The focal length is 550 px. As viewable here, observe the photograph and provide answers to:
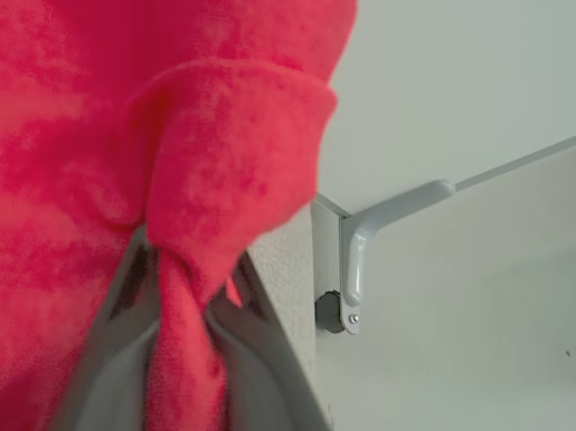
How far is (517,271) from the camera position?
1.844 m

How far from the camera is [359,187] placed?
2.910ft

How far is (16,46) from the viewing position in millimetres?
108

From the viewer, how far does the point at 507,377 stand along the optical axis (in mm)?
1599

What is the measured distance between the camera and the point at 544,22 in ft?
2.103

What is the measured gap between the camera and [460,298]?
1.506 m

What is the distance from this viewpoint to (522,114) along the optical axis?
2.477ft

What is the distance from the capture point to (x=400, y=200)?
0.901m
